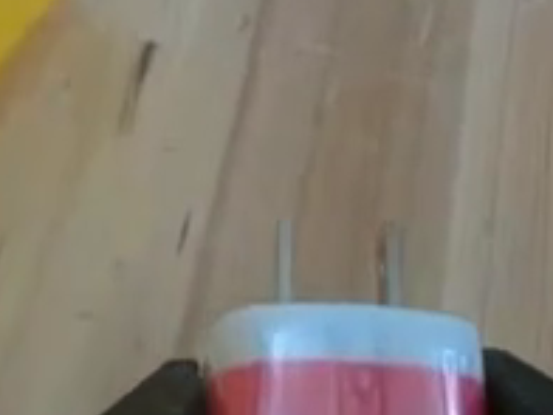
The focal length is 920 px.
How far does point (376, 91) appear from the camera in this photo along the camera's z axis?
0.143m

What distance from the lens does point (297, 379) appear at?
0.287ft

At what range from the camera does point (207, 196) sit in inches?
5.19

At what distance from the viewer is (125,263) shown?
126 millimetres

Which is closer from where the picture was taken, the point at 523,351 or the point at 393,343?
the point at 393,343

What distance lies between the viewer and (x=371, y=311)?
0.300 feet

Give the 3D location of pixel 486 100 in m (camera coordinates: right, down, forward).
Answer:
(0.032, -0.016, 0.143)

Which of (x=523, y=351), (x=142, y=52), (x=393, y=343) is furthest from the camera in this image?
(x=142, y=52)

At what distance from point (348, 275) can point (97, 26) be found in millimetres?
58

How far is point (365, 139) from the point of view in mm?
138

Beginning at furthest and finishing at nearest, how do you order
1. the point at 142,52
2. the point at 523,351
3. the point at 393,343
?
the point at 142,52
the point at 523,351
the point at 393,343

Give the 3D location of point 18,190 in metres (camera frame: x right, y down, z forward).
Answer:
(-0.037, -0.002, 0.131)

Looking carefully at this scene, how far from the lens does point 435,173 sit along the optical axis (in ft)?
0.445

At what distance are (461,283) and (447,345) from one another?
36 mm

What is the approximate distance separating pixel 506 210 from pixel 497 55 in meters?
0.028

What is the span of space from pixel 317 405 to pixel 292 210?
4.9 centimetres

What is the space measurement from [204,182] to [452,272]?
38mm

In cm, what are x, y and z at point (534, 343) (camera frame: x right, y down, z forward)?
(3.5, 1.8, 12.3)

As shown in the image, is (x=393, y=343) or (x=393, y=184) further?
(x=393, y=184)

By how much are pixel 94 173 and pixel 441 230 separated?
1.99 inches

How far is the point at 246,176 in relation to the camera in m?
0.134

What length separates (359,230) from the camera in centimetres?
13.1
